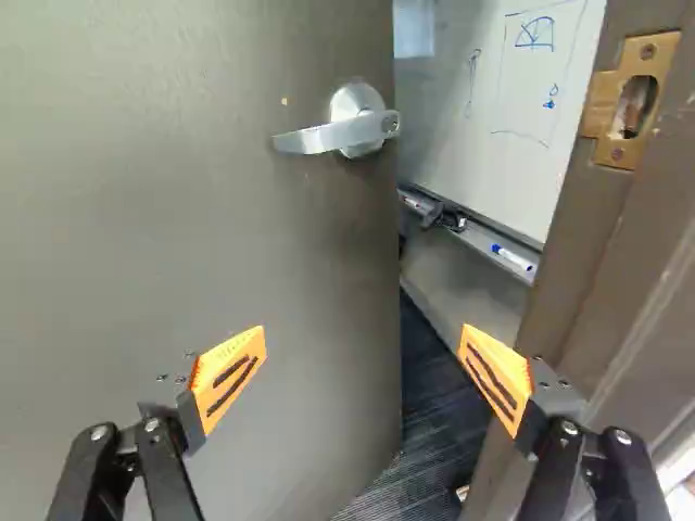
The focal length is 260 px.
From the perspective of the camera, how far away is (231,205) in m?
0.301

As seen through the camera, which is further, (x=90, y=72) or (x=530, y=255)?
(x=530, y=255)

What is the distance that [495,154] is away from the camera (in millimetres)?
663

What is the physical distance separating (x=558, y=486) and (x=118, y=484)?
0.522 feet

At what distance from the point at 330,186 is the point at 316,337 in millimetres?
255

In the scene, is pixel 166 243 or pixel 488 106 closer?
pixel 166 243

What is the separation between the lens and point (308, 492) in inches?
24.60

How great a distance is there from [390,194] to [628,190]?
0.316 m

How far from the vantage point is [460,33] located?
66.5cm

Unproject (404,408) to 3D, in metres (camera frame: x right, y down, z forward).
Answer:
(0.178, 0.527, 0.994)

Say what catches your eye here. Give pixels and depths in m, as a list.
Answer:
- marker (514, 259): 0.637 m
- strike plate (607, 102): 0.160 m

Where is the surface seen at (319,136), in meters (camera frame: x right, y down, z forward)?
(-0.039, -0.139, 0.266)

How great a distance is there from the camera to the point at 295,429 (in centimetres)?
51.1

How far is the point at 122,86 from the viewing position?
21.4cm

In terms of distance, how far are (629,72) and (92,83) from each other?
0.382m

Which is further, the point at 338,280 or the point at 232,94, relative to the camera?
the point at 338,280

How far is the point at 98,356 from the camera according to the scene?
0.895ft

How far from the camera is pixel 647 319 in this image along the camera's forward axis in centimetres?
15.1
